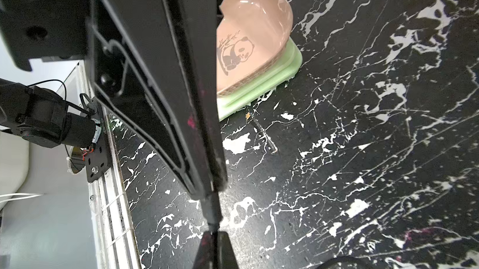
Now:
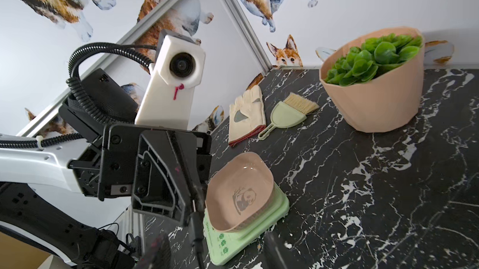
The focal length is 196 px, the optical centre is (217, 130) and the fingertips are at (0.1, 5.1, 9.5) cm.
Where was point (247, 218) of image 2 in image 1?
[240, 80]
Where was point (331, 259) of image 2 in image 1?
[347, 136]
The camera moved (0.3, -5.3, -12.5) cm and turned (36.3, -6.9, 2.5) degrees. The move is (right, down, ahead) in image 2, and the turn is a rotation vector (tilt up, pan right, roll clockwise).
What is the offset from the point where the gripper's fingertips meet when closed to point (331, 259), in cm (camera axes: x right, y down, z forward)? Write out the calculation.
In image 1: (347, 136)
Lens distortion: small
Without the rotation = (347, 136) rotated by (-36.3, 6.9, -2.5) degrees = (432, 284)
Disparity in x = 432 - 331 = 101 px
Pixels from centre = 432 - 217 = 215 px
Depth = (focal length * move right - pixels from centre * move ahead) / disparity = (196 * 0.3 - 215 * (-12.5)) / 101 = (58.8 - (-2687.5)) / 101 = 2746.3 / 101 = 27.2 cm
Right of the camera ≈ 15.9 cm
Down from the camera ≈ 16.8 cm
From the fingertips = (right, down, depth) - fingertips = (15.9, 16.8, 27.2) - (0.1, 5.1, 9.5) = (15.8, 11.7, 17.7) cm
Between the fingers? no
